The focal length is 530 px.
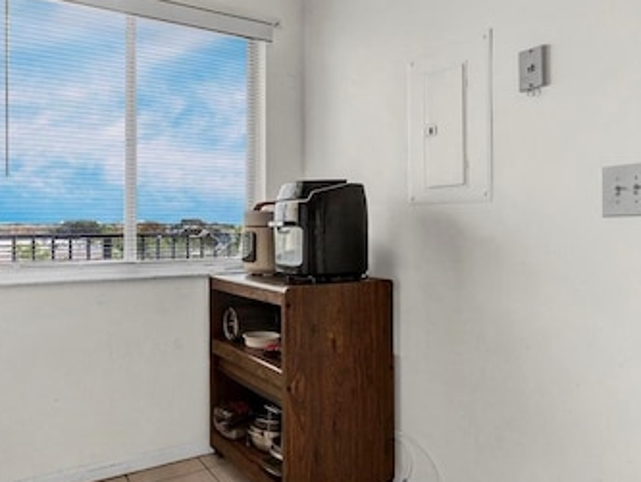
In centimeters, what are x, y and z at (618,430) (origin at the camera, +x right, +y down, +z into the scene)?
(83, 53, 152)

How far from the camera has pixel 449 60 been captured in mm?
2010

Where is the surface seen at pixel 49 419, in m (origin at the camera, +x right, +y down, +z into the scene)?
(-1.16, 0.76, 2.27)

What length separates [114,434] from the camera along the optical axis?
2424 mm

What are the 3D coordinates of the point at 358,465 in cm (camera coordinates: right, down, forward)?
(15, 89, 215)

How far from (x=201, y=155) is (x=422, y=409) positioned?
5.28ft

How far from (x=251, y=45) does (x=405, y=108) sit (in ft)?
3.52

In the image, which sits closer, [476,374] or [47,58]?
[476,374]

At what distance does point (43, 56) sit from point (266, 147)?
1.12m

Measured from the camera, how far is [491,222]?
6.13 feet

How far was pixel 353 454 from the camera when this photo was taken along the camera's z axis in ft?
7.02

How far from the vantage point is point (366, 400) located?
218 centimetres

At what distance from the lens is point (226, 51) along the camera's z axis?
2756 mm

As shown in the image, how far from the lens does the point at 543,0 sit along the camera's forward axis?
1671 mm

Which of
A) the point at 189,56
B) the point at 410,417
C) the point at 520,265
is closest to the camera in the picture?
the point at 520,265

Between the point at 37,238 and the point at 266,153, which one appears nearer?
the point at 37,238

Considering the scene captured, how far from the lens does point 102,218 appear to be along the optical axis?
2.46 m

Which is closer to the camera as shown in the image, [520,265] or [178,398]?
[520,265]

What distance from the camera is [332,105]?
8.85 ft

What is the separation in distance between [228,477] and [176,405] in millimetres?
415

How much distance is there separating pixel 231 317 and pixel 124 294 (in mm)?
508

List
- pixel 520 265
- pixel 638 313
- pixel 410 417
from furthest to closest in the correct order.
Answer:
pixel 410 417 → pixel 520 265 → pixel 638 313

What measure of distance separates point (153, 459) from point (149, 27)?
2.06 m
